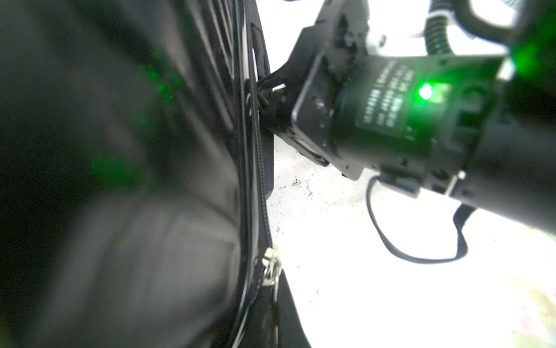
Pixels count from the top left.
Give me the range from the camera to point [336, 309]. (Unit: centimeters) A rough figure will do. Estimated at 18 cm.
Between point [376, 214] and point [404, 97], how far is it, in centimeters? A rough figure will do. It comes to 16 cm.
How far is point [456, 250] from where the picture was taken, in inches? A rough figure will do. It's about 8 in away.
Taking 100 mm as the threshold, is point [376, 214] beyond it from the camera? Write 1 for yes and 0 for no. 1
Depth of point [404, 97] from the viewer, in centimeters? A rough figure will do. About 8 cm from the camera.
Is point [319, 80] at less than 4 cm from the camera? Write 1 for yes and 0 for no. 0
